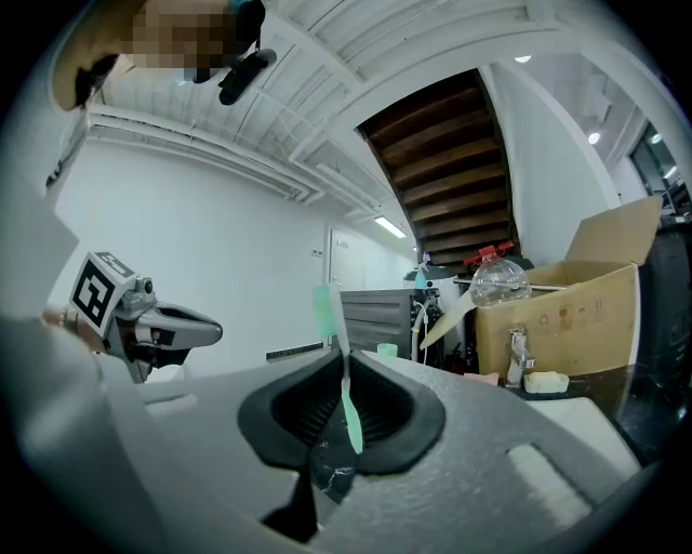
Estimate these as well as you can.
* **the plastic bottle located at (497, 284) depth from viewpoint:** 0.473 metres
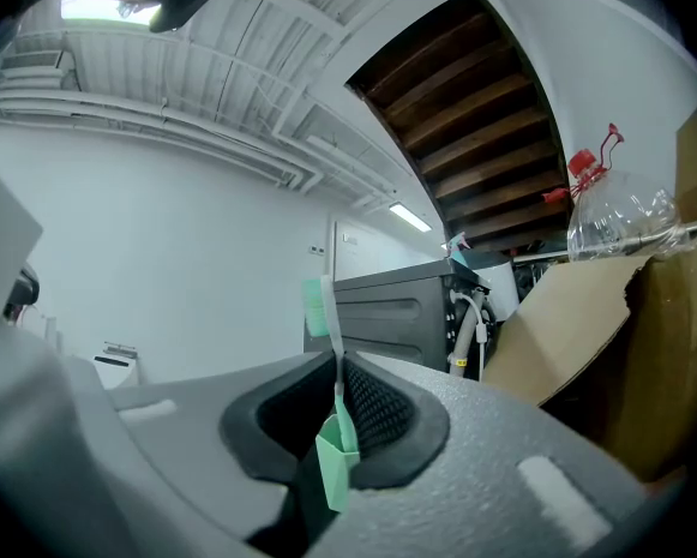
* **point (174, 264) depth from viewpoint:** 1.182 metres
